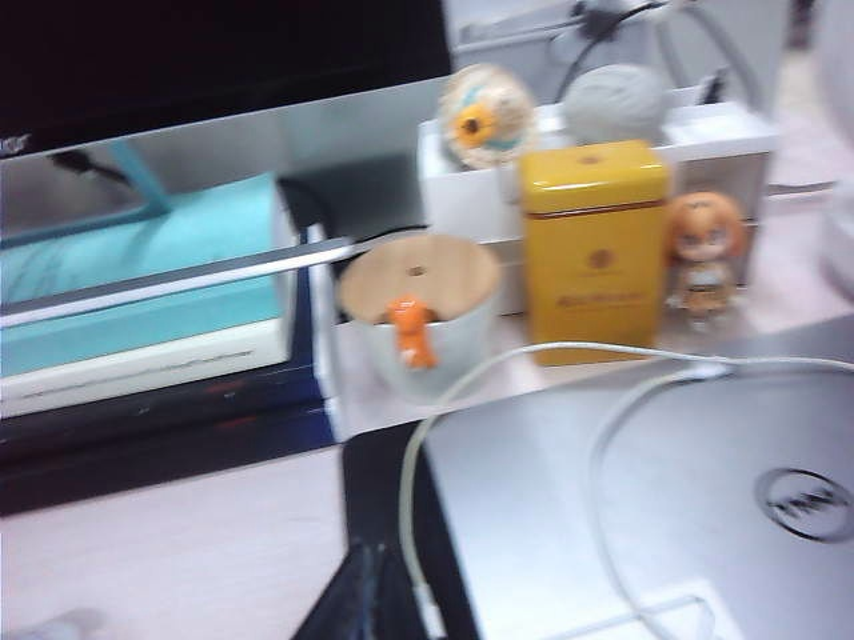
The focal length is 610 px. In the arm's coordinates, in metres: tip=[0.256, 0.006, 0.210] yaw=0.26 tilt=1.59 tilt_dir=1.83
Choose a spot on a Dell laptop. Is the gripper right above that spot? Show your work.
Dell laptop: pixel (641, 507)
Where the gripper would land: below the image
Error right in the image: about 0.082 m
Error up in the image: about 0.144 m
Image right, in the arm's axes = (cos(yaw), sin(yaw)) = (cos(0.26), sin(0.26)) = (0.966, 0.257)
Image up, in the arm's axes = (-sin(yaw), cos(yaw)) = (-0.257, 0.966)
Move = error right * image right + error up * image up = 0.082 * (0.966, 0.257) + 0.144 * (-0.257, 0.966) = (0.042, 0.160) m
Target = tip + move = (0.256, 0.006) + (0.042, 0.160) = (0.298, 0.166) m
Length of the move = sqrt(0.042^2 + 0.160^2) = 0.165 m
Lined up (within 0.02 m)? 0.165 >= 0.02, so no
